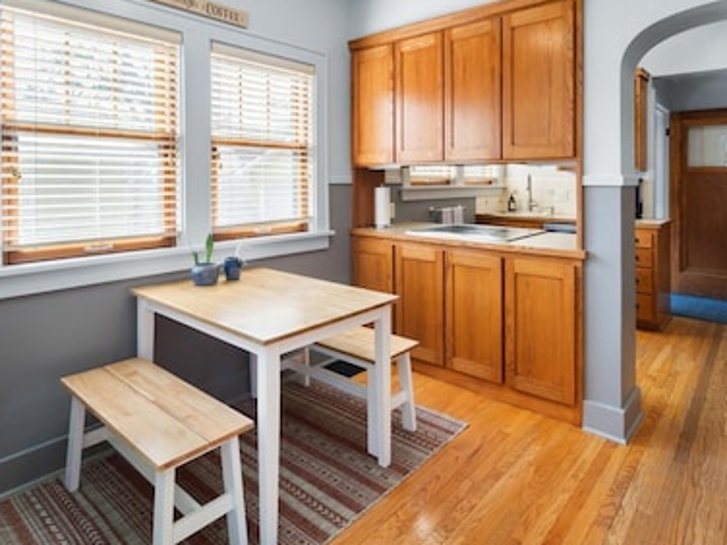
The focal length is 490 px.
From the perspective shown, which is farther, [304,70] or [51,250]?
[304,70]

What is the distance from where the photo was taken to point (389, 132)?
338 cm

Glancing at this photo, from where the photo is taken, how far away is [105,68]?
2586 millimetres

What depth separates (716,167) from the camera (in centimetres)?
470

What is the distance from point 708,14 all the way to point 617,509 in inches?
92.6

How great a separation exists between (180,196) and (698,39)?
14.6ft

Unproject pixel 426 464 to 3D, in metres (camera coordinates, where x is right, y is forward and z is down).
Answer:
(0.33, 2.42, 0.91)

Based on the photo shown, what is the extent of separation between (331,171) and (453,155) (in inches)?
39.3

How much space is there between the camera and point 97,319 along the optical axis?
2693mm

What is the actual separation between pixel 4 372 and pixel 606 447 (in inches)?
111

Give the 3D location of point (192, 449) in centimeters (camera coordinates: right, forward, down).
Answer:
(-53, 178, 56)

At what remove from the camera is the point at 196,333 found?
3011 mm

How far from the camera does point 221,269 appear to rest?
3014 millimetres

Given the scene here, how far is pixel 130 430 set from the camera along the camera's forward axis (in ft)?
6.37

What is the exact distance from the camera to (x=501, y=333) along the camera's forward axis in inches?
113

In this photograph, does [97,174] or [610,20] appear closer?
[610,20]

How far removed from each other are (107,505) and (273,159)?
203cm

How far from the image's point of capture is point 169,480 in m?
1.76

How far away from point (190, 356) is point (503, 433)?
180cm

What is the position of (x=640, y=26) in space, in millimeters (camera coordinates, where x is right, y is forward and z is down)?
(1387, 2141, -1233)

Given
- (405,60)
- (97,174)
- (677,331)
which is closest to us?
(97,174)

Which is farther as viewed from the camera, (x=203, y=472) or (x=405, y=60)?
(x=405, y=60)

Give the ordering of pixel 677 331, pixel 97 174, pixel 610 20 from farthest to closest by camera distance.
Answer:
pixel 677 331, pixel 97 174, pixel 610 20
